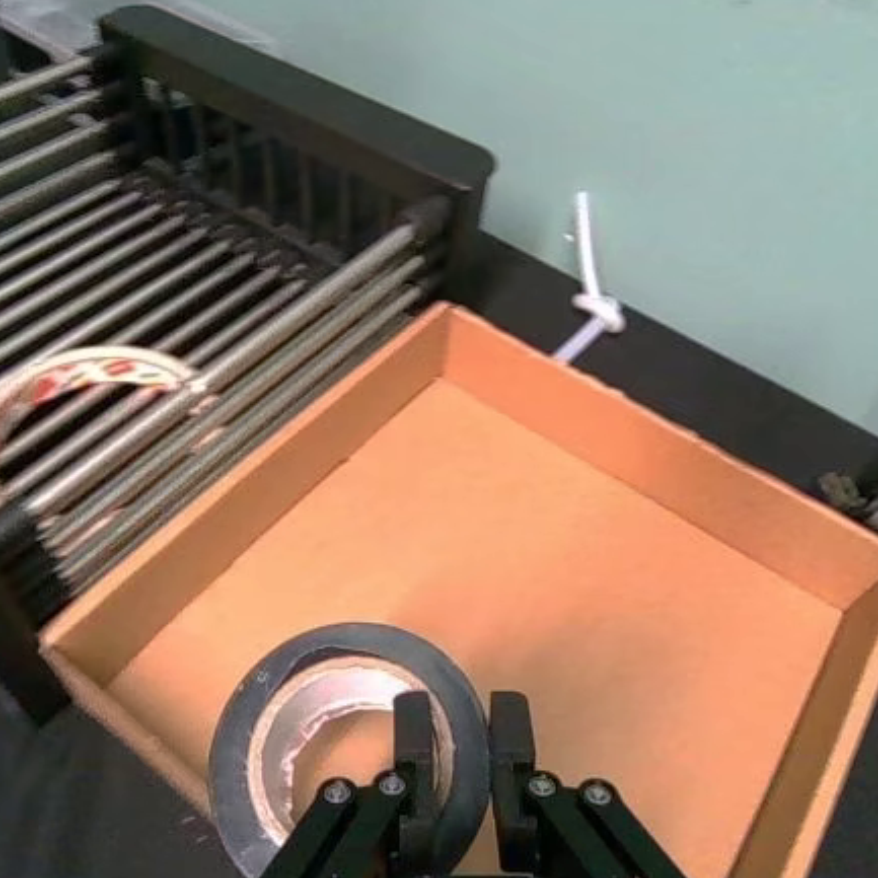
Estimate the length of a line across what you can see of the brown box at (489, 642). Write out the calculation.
True size: about 20.2 cm
Edge pixels: (206, 493), (826, 821)
Apparent size = sqrt((826 - 206)^2 + (821 - 493)^2) = 701 px
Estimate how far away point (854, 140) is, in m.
0.300
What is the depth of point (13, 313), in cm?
34.5
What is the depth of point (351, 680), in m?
0.186
